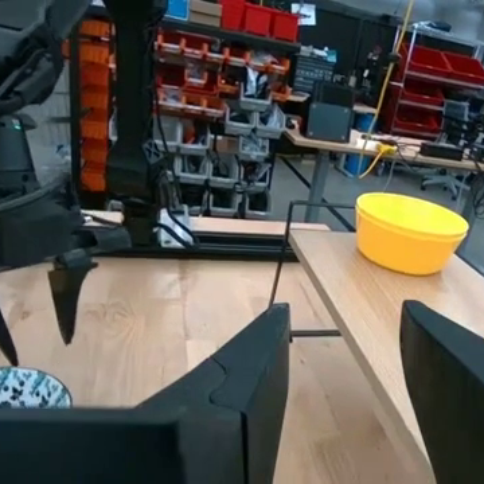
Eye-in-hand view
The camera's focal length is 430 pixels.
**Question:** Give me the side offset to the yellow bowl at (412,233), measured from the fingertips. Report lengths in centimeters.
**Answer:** right by 9.6 cm

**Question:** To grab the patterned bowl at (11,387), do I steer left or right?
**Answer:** left

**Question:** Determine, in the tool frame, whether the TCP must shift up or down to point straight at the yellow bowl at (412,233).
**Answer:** down

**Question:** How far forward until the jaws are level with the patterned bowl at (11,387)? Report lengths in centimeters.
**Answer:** about 19.3 cm

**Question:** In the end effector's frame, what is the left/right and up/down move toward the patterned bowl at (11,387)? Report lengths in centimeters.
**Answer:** left by 25.2 cm, then down by 18.1 cm

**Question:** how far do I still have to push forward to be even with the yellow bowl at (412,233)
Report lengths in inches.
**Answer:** about 11.5 in

